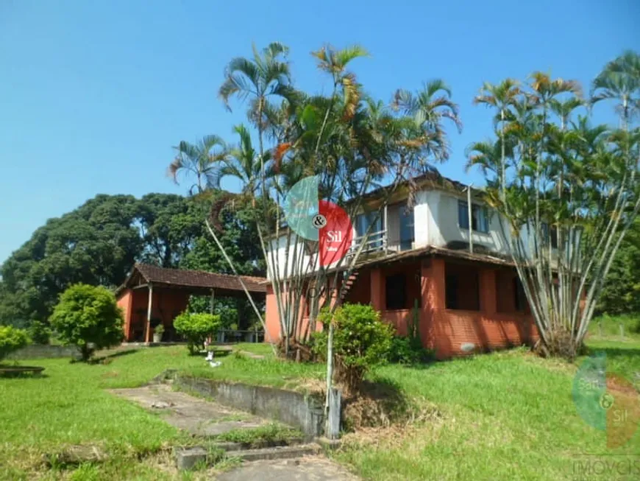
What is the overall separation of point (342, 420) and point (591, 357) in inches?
427

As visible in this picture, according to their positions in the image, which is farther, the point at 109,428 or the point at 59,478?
the point at 109,428

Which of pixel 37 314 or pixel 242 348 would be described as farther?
pixel 37 314

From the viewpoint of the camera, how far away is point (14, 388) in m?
11.1

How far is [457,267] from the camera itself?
18.3 m

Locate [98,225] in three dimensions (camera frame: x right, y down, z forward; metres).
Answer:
(-16.12, -1.07, 37.03)

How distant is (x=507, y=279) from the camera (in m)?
18.7

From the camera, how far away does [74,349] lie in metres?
21.6

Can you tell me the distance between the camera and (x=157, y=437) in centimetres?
632

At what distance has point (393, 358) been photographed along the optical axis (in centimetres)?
1387

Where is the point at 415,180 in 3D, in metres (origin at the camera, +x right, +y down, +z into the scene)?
(3.05, -1.93, 16.25)

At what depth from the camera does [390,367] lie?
1231cm

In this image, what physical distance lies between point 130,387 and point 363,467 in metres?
7.39

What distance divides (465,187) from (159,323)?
1730cm

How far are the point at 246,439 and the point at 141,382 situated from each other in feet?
21.4

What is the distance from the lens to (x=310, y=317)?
13.4m

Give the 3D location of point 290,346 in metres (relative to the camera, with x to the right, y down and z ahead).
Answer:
(-0.76, 2.70, 12.95)

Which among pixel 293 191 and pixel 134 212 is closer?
pixel 293 191

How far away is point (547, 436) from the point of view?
7531 mm

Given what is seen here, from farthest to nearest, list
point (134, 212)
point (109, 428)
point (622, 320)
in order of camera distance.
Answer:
point (134, 212) > point (622, 320) > point (109, 428)

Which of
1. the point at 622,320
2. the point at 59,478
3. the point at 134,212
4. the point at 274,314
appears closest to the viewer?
the point at 59,478

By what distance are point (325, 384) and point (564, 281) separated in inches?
403

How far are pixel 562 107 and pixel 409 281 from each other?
785cm
